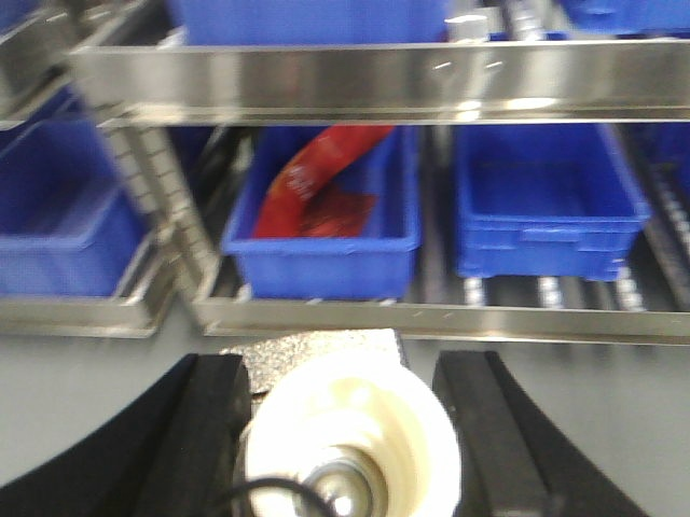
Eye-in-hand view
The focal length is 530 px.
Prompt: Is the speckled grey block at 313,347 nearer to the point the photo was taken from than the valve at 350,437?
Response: no

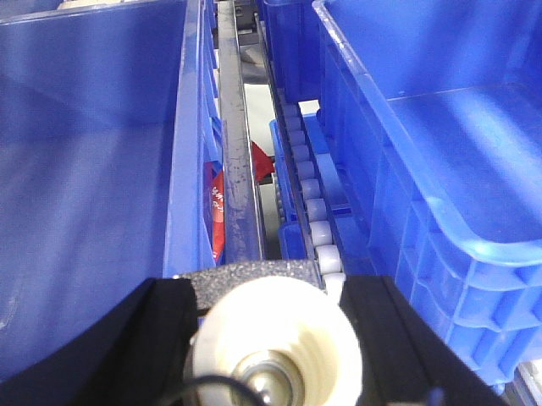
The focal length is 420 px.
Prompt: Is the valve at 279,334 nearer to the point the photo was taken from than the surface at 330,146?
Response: yes

